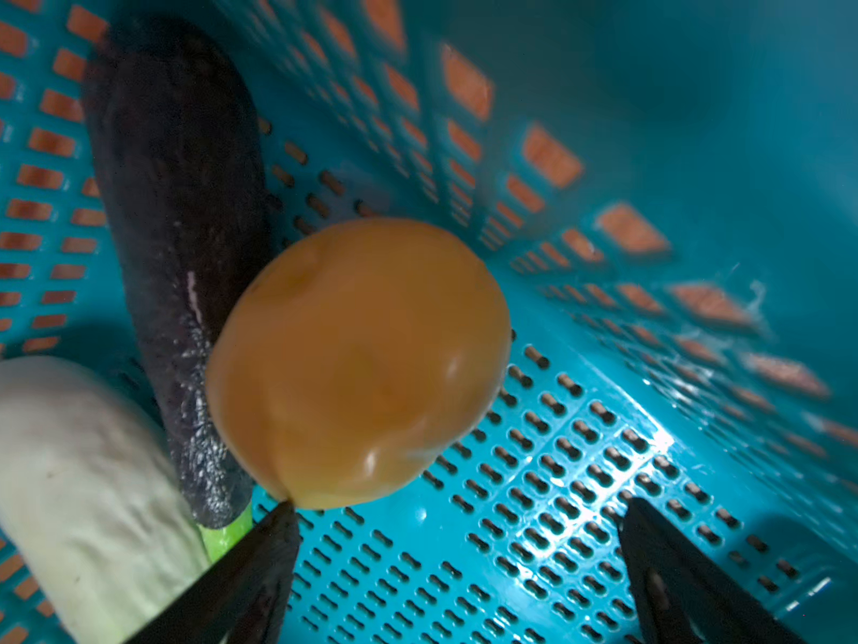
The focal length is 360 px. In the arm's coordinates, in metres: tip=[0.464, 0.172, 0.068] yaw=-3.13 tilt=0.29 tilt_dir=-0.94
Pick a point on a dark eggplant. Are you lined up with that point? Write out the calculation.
Dark eggplant: pixel (165, 97)
Spot straight below the gripper: (479, 423)
Gap right in the picture ≈ -0.071 m
Gap up in the picture ≈ 0.098 m
Picture right, in the arm's axes = (cos(yaw), sin(yaw)) = (cos(-3.13), sin(-3.13)) = (-1.000, -0.012)
Picture up, in the arm's axes = (-sin(yaw), cos(yaw)) = (0.012, -1.000)
Move = gap right · picture right + gap up · picture up = -0.071 · (-1.000, -0.012) + 0.098 · (0.012, -1.000) = (0.072, -0.097) m
Target = tip + move = (0.464, 0.172) + (0.072, -0.097) = (0.536, 0.075) m
Distance to move = √(0.072² + (-0.097)²) = 0.121 m
Lined up (within 0.02 m)? 0.121 ≥ 0.02, so no
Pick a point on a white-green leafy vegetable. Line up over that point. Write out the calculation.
White-green leafy vegetable: pixel (65, 466)
Spot straight below the gripper: (479, 423)
Gap right in the picture ≈ -0.127 m
Gap up in the picture ≈ -0.001 m
Picture right, in the arm's axes = (cos(yaw), sin(yaw)) = (cos(-3.13), sin(-3.13)) = (-1.000, -0.012)
Picture up, in the arm's axes = (-sin(yaw), cos(yaw)) = (0.012, -1.000)
Move = gap right · picture right + gap up · picture up = -0.127 · (-1.000, -0.012) + (-0.001) · (0.012, -1.000) = (0.127, 0.003) m
Target = tip + move = (0.464, 0.172) + (0.127, 0.003) = (0.591, 0.175) m
Distance to move = √(0.127² + 0.003²) = 0.127 m
Already lined up (within 0.02 m)? 0.127 ≥ 0.02, so no
